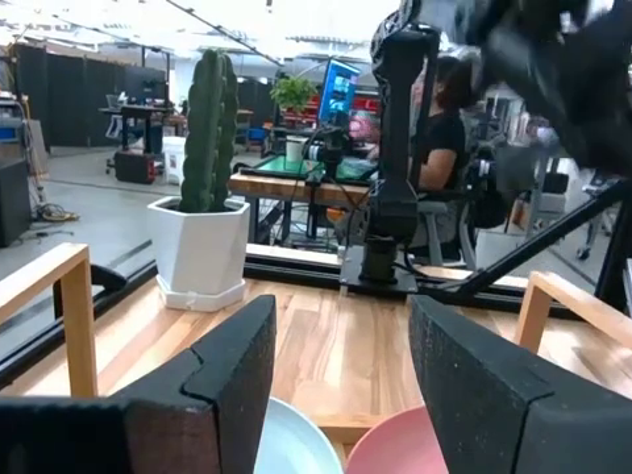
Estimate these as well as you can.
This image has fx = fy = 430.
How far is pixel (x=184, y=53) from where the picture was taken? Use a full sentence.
The z-distance from the camera to pixel (x=184, y=53) is 4.782 meters.

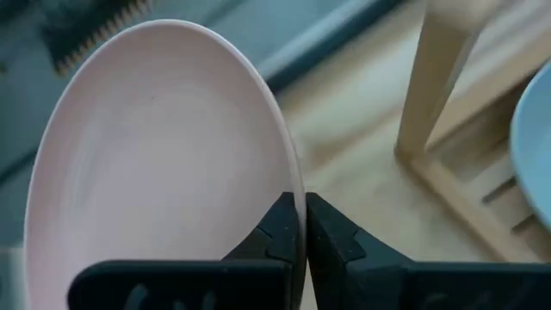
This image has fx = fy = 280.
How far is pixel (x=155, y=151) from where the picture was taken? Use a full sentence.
The z-distance from the camera to pixel (x=155, y=151) is 0.154 meters.

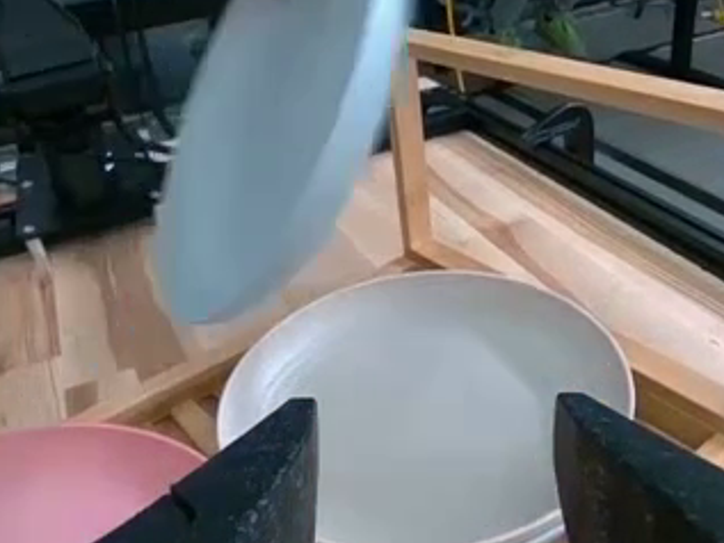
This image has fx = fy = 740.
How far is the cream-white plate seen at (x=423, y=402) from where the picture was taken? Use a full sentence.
The z-distance from the camera to the cream-white plate seen at (x=423, y=402) is 0.393 meters.

